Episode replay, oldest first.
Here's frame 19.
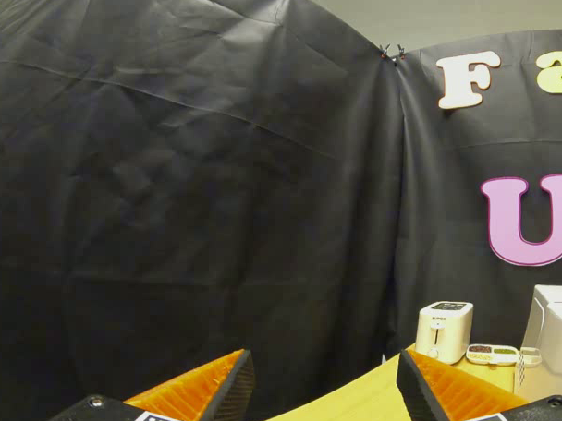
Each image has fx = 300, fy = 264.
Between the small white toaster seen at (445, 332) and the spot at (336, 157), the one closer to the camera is the small white toaster seen at (445, 332).
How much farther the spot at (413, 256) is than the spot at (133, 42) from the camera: 433 millimeters.
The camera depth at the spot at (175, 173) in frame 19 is 484 millimeters.
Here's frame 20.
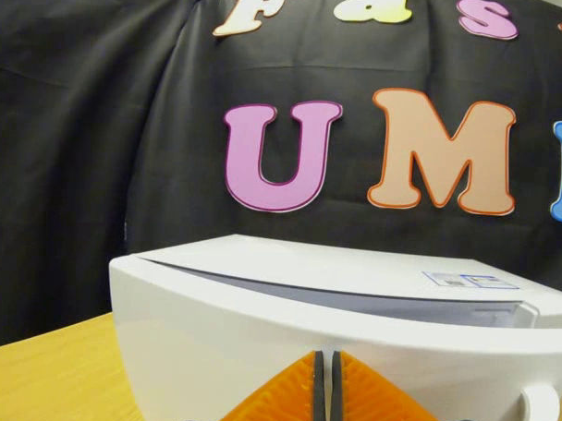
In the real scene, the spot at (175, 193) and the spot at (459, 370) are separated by 785 millimeters, point to point.
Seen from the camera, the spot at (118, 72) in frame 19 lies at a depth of 421 millimeters.
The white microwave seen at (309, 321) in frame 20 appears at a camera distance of 140 millimeters.
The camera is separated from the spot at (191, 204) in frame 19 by 495 millimeters.
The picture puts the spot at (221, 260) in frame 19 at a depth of 515 millimeters.
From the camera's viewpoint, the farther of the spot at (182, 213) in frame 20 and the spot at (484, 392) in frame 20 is the spot at (182, 213) in frame 20.
